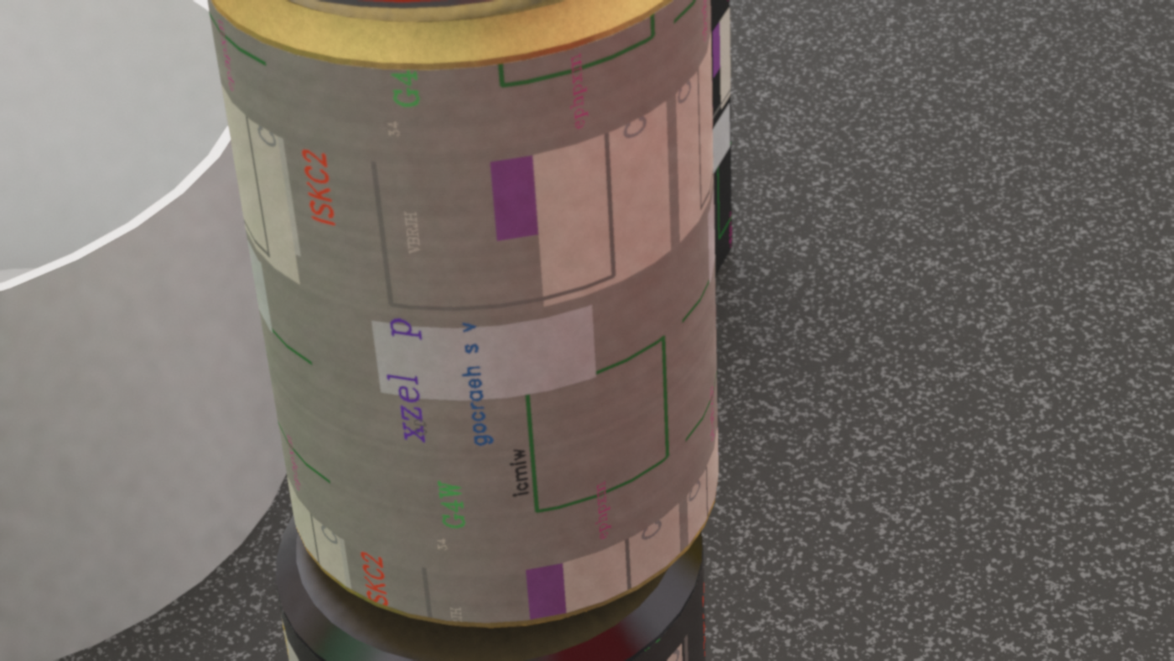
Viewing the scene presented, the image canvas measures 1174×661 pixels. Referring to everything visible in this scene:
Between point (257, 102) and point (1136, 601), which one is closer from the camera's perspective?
point (257, 102)

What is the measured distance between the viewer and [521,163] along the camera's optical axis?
29.4 cm

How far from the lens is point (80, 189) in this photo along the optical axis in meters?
0.681

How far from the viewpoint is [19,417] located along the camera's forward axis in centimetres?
51.1

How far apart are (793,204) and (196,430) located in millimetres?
245

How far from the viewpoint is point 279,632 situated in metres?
0.561

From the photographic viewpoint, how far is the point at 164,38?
62.9 cm

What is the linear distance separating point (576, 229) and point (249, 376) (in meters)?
0.287

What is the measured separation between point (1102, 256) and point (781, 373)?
120 mm

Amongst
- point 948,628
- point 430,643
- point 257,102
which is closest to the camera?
point 257,102

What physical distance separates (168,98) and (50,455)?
15.7 cm

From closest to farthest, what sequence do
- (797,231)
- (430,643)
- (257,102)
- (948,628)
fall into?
(257,102)
(430,643)
(948,628)
(797,231)

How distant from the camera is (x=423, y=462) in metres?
0.324

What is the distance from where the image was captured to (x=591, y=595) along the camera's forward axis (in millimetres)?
343

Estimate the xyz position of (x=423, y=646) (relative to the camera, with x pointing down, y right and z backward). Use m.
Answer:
(0.051, -0.026, -0.345)

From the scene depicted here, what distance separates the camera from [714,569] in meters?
0.572

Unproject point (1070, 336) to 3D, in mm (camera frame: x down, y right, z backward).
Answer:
(2, 147, -649)

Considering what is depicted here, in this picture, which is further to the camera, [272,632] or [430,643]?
[272,632]

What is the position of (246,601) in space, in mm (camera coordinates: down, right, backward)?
(72, -91, -571)

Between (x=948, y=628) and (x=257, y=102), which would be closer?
(x=257, y=102)

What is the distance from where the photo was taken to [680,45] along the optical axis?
302 mm

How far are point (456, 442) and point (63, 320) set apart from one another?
0.213 metres

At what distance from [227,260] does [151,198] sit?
0.132 meters
